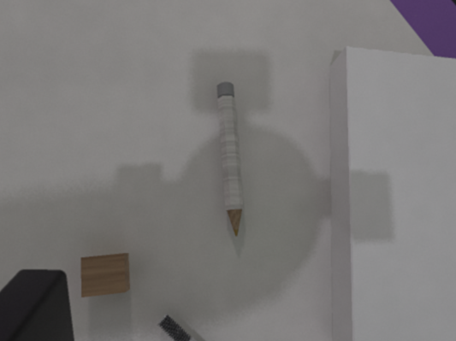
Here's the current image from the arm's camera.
Prompt: How big is the gap between the gripper tips and the block at pixel [104, 274]?
A. 577 millimeters B. 210 millimeters C. 127 millimeters D. 349 millimeters
Response: C.

Prompt: Where is the spot at pixel [328, 91] relative to my fingertips, in my own frame?
A. 52 millimeters right, 33 millimeters up, 177 millimeters forward B. 52 millimeters left, 33 millimeters down, 177 millimeters forward C. 52 millimeters right, 33 millimeters down, 177 millimeters forward D. 52 millimeters left, 33 millimeters up, 177 millimeters forward
Response: A.

Prompt: How far ahead of the fingertips, along the gripper's axis, is the spot at pixel [387, 224]?
A. 34 millimeters B. 110 millimeters C. 51 millimeters D. 75 millimeters
Response: B.

Prompt: Under 330 millimeters from my fingertips to the box at pixel [417, 196]?
A. No B. Yes
Response: B.

